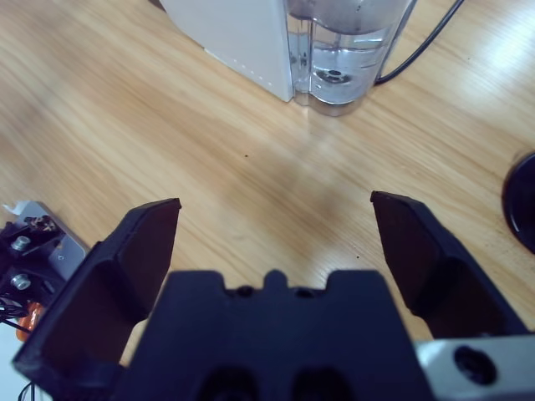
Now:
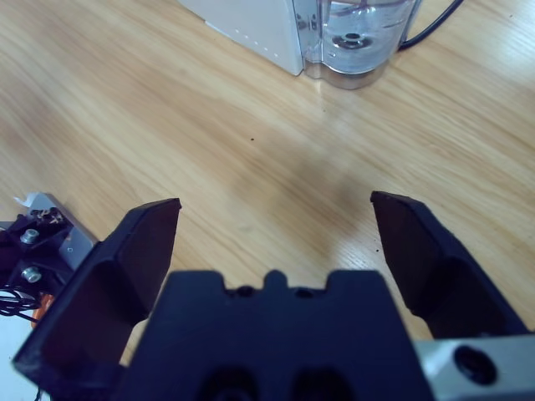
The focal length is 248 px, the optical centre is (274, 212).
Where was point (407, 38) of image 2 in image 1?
[382, 75]
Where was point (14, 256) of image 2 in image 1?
[4, 262]
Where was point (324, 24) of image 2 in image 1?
[313, 61]
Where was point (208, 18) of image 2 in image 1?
[207, 46]
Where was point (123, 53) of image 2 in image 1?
[124, 72]
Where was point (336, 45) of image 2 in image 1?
[321, 79]
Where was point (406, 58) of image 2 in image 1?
[381, 92]
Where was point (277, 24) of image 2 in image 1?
[273, 59]
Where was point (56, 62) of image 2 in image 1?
[55, 75]
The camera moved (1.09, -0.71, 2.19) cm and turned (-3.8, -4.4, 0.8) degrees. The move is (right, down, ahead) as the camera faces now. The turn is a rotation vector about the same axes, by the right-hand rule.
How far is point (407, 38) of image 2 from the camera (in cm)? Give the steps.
Match in image 1: (382, 75)
Lens distortion: small
With the camera's turn undone = (382, 75) rotated by (3.8, 4.4, -0.8) degrees = (408, 45)
Disparity in y = 45 − 38 = 7 px, too small to triangulate
Depth ≈ 22.5 cm
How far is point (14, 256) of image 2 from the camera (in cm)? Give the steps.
Match in image 1: (4, 262)
Lens distortion: too large to triangulate
Depth ≈ 25.0 cm
